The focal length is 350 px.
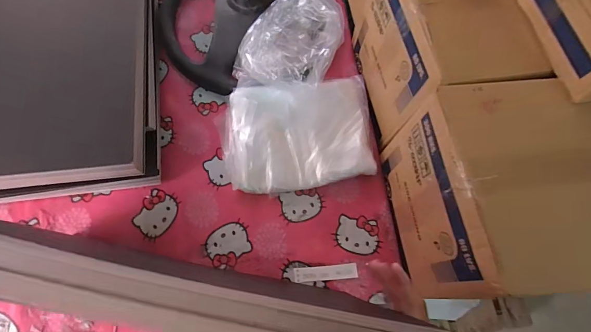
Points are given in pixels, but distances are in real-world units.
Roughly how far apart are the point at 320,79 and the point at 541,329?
1.325m

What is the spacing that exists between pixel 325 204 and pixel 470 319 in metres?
0.866

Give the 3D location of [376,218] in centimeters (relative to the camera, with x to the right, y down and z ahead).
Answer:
(15.5, 10.1, 67.9)

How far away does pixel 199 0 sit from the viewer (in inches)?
32.50

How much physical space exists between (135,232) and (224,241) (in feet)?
0.536

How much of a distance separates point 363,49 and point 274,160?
310 mm

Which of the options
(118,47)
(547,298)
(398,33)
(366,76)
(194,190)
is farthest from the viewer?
(547,298)

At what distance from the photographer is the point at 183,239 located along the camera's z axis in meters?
0.639

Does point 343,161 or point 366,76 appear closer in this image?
point 343,161

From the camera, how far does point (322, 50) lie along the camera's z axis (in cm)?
66.9

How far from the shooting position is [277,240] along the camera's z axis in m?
0.653

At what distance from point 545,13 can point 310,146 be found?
42.4 cm

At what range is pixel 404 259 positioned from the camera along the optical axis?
25.79 inches

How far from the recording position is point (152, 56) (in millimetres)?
694

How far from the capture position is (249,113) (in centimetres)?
69.8

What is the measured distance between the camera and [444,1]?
0.647 metres

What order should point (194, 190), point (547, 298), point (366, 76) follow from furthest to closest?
1. point (547, 298)
2. point (366, 76)
3. point (194, 190)

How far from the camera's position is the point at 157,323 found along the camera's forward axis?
25.2 centimetres

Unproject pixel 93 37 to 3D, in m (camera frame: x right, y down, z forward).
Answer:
(-0.536, -0.342, 0.889)

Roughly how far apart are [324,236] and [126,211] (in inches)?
14.85

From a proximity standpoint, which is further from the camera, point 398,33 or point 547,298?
point 547,298

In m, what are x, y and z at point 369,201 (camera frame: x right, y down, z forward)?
(0.144, 0.068, 0.689)

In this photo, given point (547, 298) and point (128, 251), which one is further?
point (547, 298)
